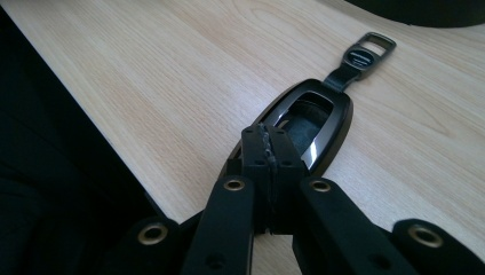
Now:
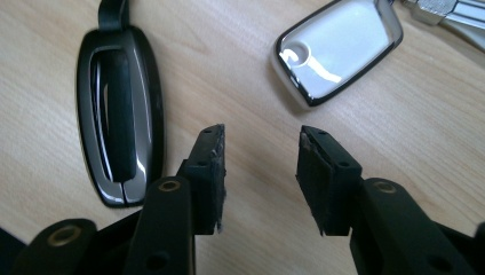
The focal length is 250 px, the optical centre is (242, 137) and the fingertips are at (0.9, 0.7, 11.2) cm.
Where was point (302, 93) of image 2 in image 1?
out of view
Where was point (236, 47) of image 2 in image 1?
[482, 137]
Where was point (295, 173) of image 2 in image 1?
out of view
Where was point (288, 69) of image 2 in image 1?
out of view
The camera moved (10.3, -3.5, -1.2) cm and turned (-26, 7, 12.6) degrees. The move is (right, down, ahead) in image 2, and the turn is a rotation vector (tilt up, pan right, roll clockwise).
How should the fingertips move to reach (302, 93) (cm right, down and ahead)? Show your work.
Match in image 1: out of view, so can't triangulate
Estimated depth ≈ 12.3 cm
Right of the camera = (x − centre x) × depth / focal length = (302 − 242) × 12.3 / 250 = 3.0 cm
Down from the camera = (y − centre y) × depth / focal length = (93 − 137) × 12.3 / 250 = -2.2 cm
Offset = (right, down, depth) − fingertips = (3.0, -2.2, 12.3) − (0.9, 0.7, 11.2) = (2.1, -2.9, 1.1) cm
Would closing now pinch that exact spot? no
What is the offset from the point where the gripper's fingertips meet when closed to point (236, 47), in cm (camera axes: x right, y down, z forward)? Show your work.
Match in image 1: (482, 137)
Lens distortion: small
Without the rotation = (482, 137) rotated by (26, -7, -12.6) degrees = (442, -32)
Disparity in x = 442 − 236 = 206 px
Pixels from centre = 442 − 242 = 200 px
Depth = (focal length × move right − pixels from centre × move ahead) / disparity = (250 × 10.3 − 200 × (-1.2)) / 206 = (2575 − (-240)) / 206 = 2815 / 206 = 13.7 cm
Right of the camera = (x − centre x) × depth / focal length = (236 − 242) × 13.7 / 250 = -0.3 cm
Down from the camera = (y − centre y) × depth / focal length = (47 − 137) × 13.7 / 250 = -4.9 cm
Offset = (right, down, depth) − fingertips = (-0.3, -4.9, 13.7) − (0.9, 0.7, 11.2) = (-1.2, -5.6, 2.5) cm
Would closing now pinch that exact spot? no
